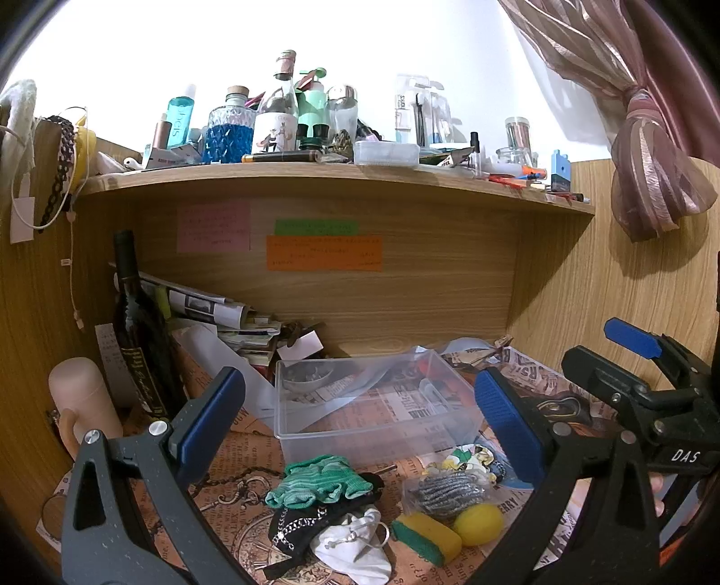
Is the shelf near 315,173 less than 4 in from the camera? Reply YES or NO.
NO
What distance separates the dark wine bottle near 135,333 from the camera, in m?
It's about 0.23 m away.
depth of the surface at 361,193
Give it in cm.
The camera is 39 cm from the surface at 361,193.
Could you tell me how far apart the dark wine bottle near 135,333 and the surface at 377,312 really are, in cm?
Roughly 41 cm in a straight line.
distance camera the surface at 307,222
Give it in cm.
Somewhere near 46 cm.
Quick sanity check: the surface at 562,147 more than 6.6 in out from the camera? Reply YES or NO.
YES
